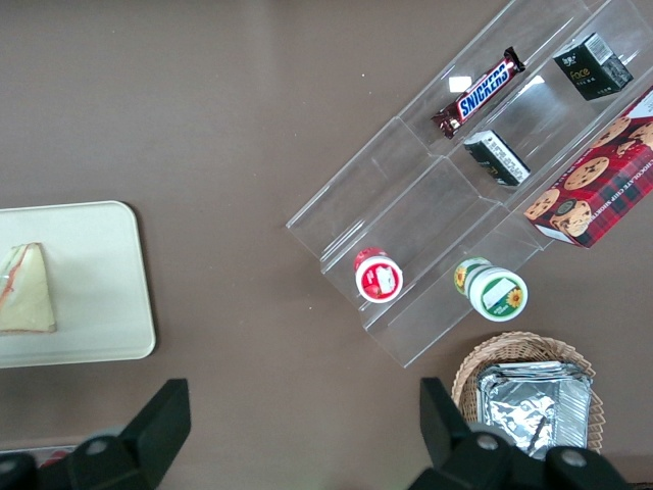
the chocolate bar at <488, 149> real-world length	78 millimeters
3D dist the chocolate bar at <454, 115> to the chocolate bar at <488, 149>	77 millimeters
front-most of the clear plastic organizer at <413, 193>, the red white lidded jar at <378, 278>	The red white lidded jar
